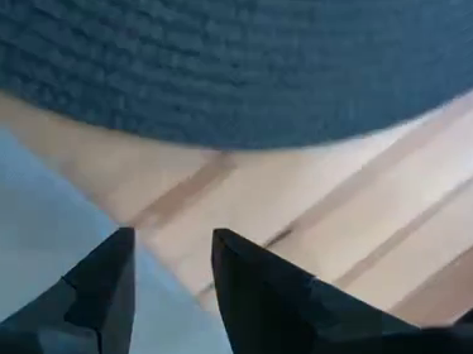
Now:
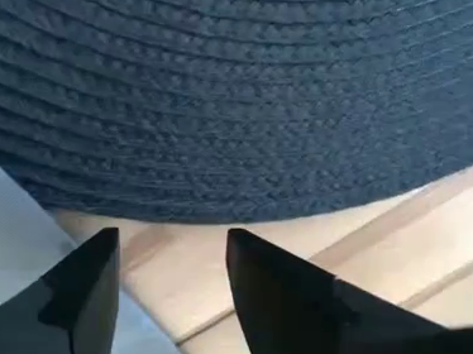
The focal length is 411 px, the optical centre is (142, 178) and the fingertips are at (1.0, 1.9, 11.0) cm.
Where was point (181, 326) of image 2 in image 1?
[198, 281]
